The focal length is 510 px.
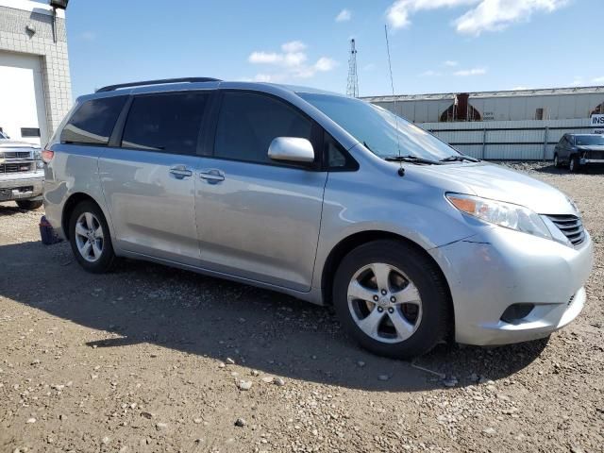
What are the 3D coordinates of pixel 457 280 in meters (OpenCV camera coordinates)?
(0.90, 0.31, 2.92)

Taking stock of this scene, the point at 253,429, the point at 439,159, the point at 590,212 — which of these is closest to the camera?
the point at 253,429

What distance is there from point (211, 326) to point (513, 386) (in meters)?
2.10

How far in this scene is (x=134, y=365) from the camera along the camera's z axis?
10.3 ft

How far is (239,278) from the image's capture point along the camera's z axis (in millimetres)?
3945

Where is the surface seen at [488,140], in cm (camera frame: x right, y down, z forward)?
(944, -437, 2558)

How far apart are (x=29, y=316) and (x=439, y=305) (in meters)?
3.15

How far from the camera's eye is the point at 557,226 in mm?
3078

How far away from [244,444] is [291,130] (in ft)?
7.08

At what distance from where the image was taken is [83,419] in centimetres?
256

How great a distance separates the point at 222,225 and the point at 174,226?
0.57 metres

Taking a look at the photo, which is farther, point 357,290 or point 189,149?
point 189,149

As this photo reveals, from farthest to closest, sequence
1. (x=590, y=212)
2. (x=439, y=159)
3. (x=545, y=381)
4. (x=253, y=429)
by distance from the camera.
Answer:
(x=590, y=212)
(x=439, y=159)
(x=545, y=381)
(x=253, y=429)

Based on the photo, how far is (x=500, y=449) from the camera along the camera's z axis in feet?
7.75

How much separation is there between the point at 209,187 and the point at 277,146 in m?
0.82

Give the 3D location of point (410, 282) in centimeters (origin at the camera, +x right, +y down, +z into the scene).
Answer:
(66, 34, 309)

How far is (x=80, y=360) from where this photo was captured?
3219mm

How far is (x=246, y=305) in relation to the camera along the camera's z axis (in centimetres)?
423

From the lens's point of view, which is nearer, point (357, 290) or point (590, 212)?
point (357, 290)

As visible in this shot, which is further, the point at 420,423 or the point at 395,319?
the point at 395,319

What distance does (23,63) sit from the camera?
1438 centimetres

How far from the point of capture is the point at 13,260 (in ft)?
18.9

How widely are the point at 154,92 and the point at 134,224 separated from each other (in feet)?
4.00
